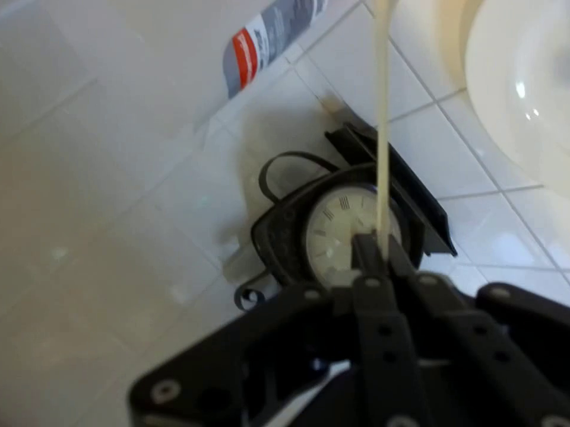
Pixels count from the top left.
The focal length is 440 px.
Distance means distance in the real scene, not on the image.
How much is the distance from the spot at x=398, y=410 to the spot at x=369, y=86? 412 millimeters.
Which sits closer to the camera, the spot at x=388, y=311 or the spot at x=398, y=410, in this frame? The spot at x=398, y=410.
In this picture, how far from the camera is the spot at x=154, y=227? 432 millimeters.
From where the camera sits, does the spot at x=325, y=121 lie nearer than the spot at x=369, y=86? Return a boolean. False
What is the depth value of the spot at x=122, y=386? 408 millimeters.
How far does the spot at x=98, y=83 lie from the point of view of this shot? 418 millimeters.
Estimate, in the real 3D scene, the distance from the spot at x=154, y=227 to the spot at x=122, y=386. 150 millimeters.
